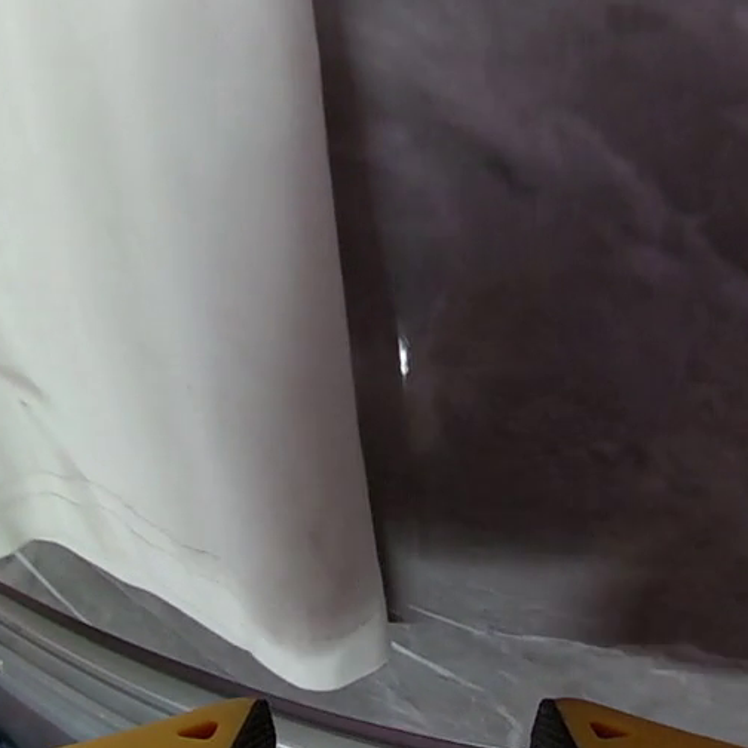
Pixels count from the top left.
How far are you from the white garment at pixel <63, 201>? Measure from the fingertips. Measure in cm. Roughly is fine.
11 centimeters

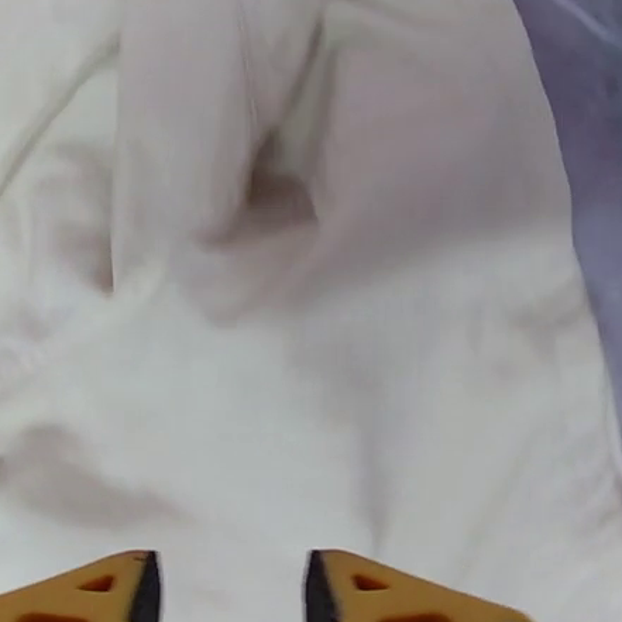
How far are you from the cream garment at pixel <24, 339>? Measure from the fingertips. Measure in cm. Roughly is fine.
17 centimeters

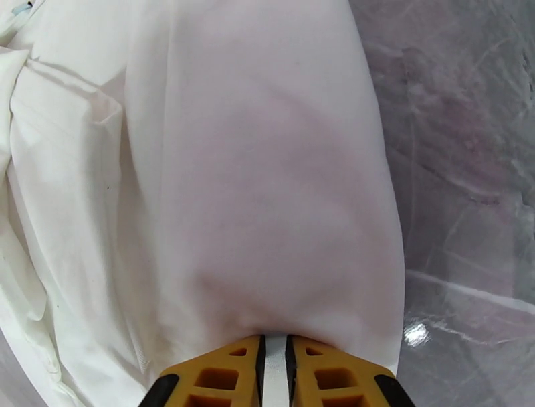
How far are you from the white garment at pixel <246, 221>? Measure from the fingertips. Measure in cm. Roughly is fine.
5 centimeters

